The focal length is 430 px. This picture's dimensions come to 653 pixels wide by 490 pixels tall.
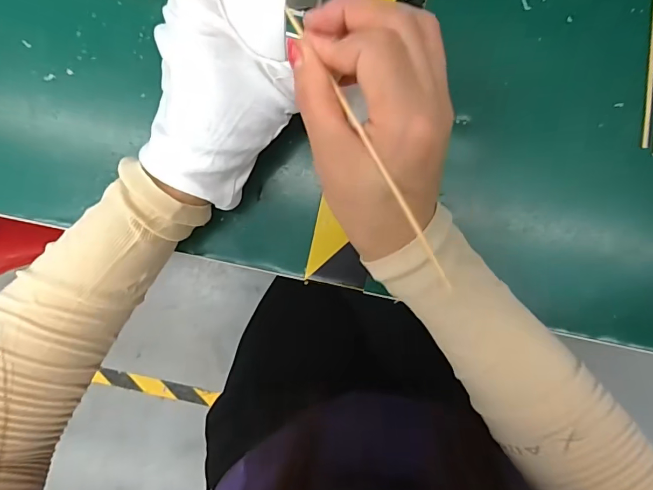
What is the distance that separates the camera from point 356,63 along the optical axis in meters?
0.167

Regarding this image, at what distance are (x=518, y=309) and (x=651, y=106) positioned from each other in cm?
16.0

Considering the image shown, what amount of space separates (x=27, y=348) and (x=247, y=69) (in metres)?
0.182

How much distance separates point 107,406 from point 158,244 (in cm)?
106.8

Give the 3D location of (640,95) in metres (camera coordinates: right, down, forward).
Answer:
(0.198, -0.095, 0.253)

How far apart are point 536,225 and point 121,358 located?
109.0 cm

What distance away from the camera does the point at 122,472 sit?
3.668ft

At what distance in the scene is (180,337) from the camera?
1.110 metres

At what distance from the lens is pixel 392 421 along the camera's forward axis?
0.333m

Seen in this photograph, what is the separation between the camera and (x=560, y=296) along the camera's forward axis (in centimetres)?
86.9

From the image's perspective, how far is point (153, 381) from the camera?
111.2 cm

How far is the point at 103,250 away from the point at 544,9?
11.56 inches

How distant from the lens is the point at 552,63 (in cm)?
25.3

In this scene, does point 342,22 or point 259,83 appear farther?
point 259,83

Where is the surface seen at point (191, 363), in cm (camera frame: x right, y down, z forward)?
(-33.6, 29.4, 111.2)

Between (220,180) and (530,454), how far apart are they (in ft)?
0.739

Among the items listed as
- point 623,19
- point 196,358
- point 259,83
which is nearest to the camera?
point 259,83

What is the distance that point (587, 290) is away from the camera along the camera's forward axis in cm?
79.9

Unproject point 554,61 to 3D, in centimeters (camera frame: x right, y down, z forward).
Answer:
(14.4, -11.6, 25.3)

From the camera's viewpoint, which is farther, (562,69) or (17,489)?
(562,69)

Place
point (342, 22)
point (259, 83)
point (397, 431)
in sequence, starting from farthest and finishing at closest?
point (397, 431)
point (259, 83)
point (342, 22)

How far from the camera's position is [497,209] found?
0.270 m

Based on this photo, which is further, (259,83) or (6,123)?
(6,123)
